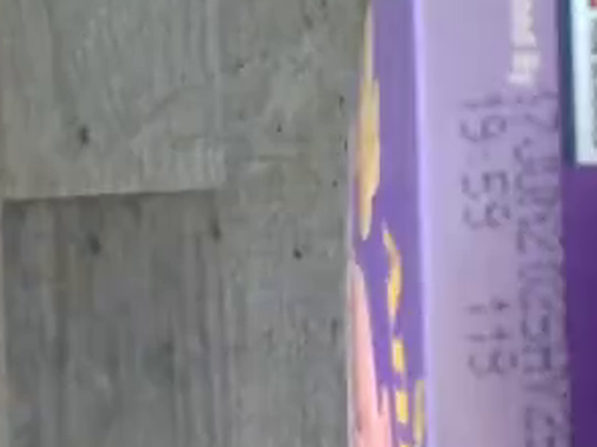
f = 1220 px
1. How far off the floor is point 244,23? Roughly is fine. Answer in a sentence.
It's 0 cm up.
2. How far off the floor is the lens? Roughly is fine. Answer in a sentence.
The camera is at 47 cm.
